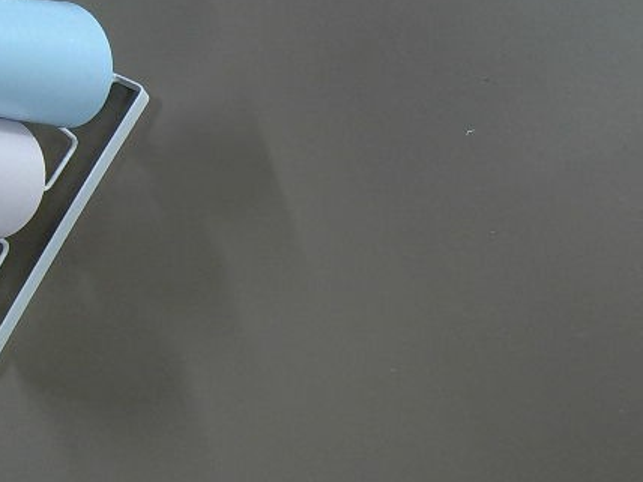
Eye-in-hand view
<question>Check: the spot at (636, 165) nearer than 30 inches to camera? Write 1 for yes and 0 for no.</question>
<answer>1</answer>
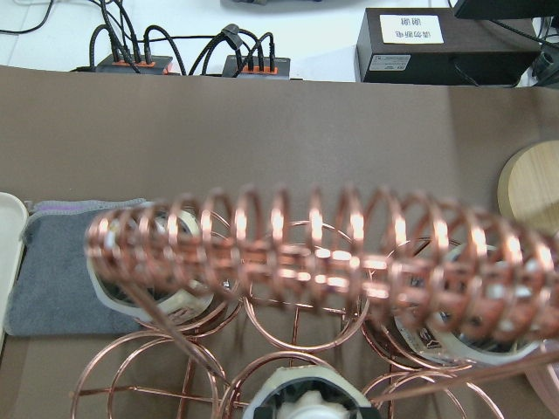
<question>Check: the spot at (462, 88) nearer than 7.3 inches to camera? Write 1 for yes and 0 for no.</question>
<answer>0</answer>
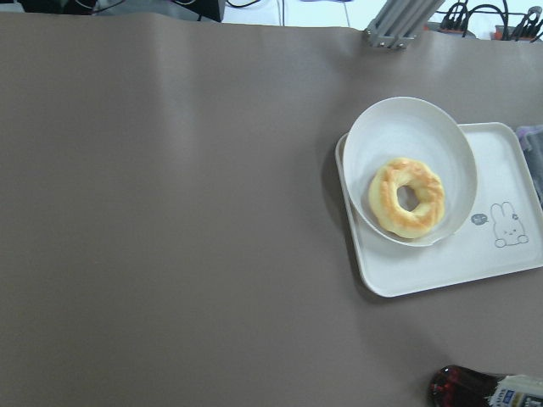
<question>Check: the spot at (448, 41) nearer than 52 inches to camera? Write 1 for yes and 0 for no.</question>
<answer>1</answer>
